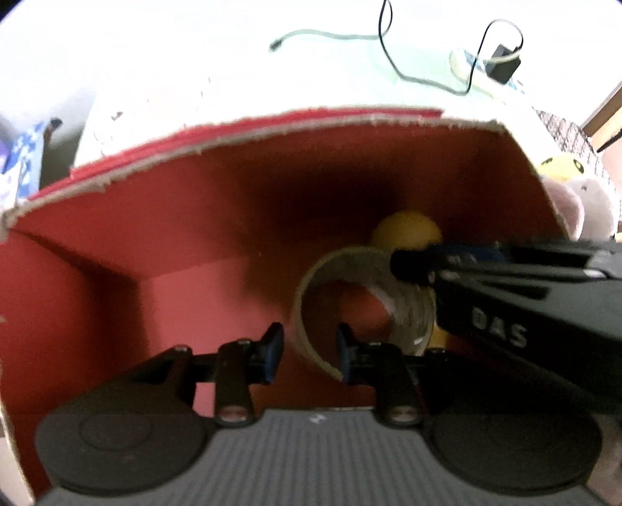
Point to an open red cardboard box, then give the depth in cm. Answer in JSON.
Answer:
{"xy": [194, 218], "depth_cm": 14.7}

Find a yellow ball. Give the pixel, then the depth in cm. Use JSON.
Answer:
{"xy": [408, 230], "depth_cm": 19.3}

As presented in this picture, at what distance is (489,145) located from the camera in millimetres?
157

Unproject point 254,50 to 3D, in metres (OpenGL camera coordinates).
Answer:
(-0.095, 0.301, -0.331)

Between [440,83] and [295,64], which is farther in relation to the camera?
[440,83]

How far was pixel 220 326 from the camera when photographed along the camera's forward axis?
0.641 feet

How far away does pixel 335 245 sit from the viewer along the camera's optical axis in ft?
0.76

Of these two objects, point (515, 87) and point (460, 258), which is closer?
point (460, 258)

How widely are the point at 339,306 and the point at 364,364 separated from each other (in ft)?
0.39

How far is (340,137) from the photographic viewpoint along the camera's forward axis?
12.5cm

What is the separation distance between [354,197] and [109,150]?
269mm

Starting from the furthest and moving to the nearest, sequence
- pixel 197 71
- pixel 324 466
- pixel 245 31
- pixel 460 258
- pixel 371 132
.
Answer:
1. pixel 245 31
2. pixel 197 71
3. pixel 371 132
4. pixel 460 258
5. pixel 324 466

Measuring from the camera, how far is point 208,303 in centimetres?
20.0

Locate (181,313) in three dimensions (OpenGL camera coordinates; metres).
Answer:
(-0.103, -0.041, -0.194)

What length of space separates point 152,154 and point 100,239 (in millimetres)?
72

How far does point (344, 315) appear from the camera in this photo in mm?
213

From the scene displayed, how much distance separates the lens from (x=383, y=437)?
52mm

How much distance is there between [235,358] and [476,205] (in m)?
0.19

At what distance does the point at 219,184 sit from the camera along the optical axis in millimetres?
127

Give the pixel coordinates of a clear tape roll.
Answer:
(404, 311)
